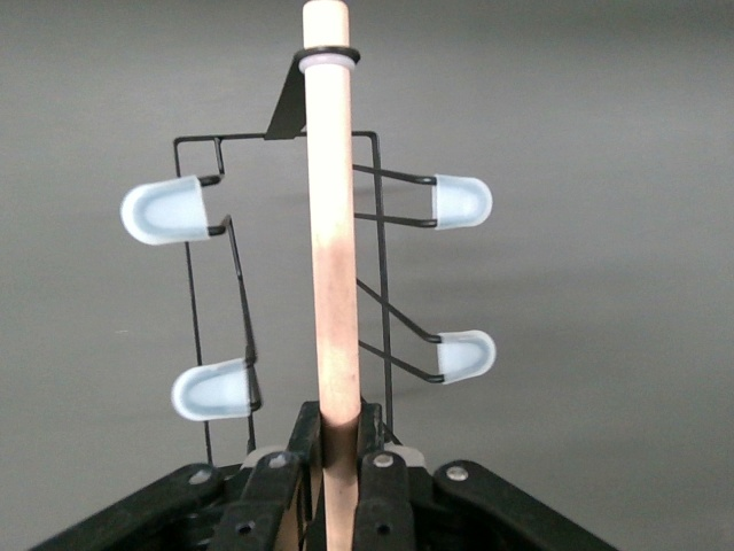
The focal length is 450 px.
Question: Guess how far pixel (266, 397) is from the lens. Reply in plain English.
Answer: Maybe 22.2 inches.

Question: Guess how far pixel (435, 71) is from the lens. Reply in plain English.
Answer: Maybe 19.4 inches.

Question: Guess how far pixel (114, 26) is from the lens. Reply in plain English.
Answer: Maybe 18.6 inches.

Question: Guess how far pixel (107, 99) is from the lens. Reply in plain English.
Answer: Maybe 19.2 inches.

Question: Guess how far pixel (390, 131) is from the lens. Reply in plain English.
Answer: Maybe 19.8 inches.

